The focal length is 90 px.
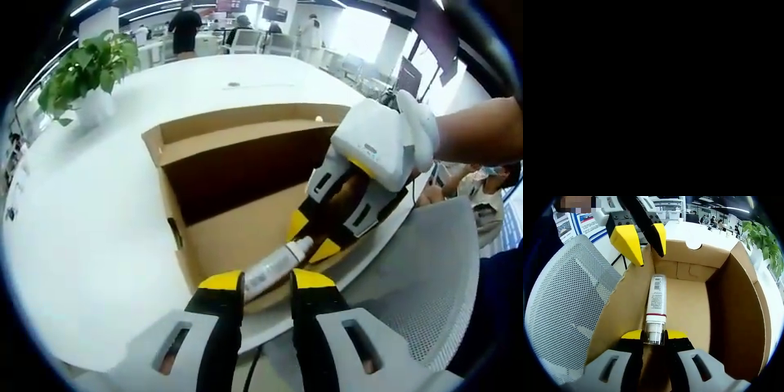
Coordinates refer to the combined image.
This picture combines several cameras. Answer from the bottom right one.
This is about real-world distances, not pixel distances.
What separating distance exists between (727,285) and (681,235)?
0.43m

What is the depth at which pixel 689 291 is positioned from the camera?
162 millimetres

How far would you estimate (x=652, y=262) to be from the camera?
0.16 meters

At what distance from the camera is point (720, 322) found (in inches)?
4.41

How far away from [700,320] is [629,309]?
11.4cm

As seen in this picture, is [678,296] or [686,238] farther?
[686,238]

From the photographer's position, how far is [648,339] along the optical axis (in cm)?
10.4

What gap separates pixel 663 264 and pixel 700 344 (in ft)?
0.51

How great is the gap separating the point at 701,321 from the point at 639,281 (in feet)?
0.39

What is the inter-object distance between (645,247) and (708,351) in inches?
7.43

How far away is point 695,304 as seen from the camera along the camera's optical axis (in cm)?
14.3

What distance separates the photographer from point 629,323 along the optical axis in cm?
10.1

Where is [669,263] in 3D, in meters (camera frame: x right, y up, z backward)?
(0.030, 0.055, -0.156)

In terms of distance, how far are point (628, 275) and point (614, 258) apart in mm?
1958

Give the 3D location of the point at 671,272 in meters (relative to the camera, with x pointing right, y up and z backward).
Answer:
(0.037, 0.042, -0.173)

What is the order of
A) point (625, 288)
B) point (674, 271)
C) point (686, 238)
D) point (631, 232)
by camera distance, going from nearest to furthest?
point (631, 232) < point (625, 288) < point (674, 271) < point (686, 238)

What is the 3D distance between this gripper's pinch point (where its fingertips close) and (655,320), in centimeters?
2.7

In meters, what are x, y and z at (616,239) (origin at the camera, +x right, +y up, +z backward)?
(-0.035, 0.050, -0.065)

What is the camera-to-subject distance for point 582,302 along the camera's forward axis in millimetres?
124

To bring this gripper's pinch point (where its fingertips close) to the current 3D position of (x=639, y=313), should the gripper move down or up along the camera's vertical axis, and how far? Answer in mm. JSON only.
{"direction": "up", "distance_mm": 23}

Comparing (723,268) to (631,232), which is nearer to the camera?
(631,232)

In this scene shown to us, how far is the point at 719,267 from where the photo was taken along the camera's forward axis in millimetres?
127

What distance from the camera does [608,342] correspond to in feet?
0.21

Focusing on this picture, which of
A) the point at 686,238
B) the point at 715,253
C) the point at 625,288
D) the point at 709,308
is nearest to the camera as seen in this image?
the point at 625,288

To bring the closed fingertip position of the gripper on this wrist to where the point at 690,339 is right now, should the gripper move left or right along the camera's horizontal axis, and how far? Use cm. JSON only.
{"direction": "right", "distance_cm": 4.4}

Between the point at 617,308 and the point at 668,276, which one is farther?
the point at 668,276

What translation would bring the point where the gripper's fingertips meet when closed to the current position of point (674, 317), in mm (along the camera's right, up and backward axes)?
(22, 14, -7)
